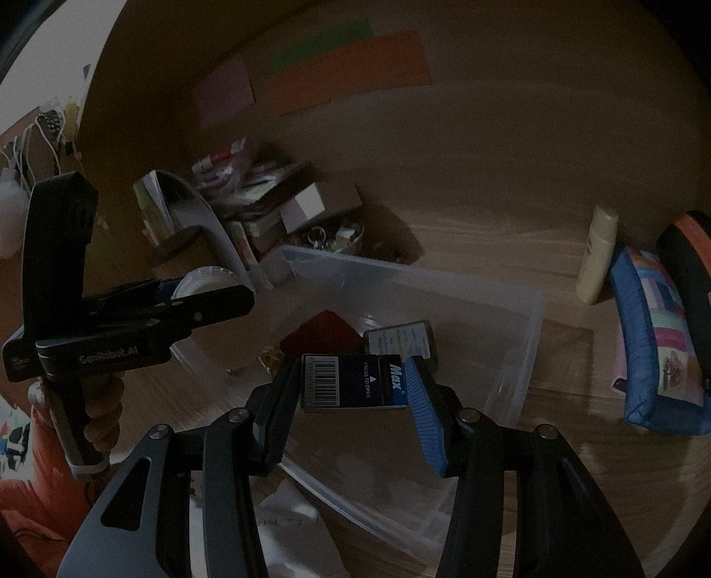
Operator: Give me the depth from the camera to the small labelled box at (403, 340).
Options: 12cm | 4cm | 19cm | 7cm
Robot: 19cm
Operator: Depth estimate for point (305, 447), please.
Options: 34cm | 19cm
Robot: 19cm
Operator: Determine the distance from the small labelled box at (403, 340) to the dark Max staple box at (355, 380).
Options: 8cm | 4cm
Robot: 8cm
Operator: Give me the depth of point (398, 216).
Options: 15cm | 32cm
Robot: 32cm
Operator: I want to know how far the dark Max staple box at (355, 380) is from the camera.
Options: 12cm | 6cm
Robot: 12cm
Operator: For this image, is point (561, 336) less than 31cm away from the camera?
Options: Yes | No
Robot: Yes
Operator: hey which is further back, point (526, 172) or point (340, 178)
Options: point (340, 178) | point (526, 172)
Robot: point (340, 178)
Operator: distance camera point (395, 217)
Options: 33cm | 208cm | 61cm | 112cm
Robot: 33cm
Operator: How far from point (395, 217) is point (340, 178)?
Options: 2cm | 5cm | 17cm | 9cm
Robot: 9cm
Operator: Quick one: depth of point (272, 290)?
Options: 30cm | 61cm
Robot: 30cm
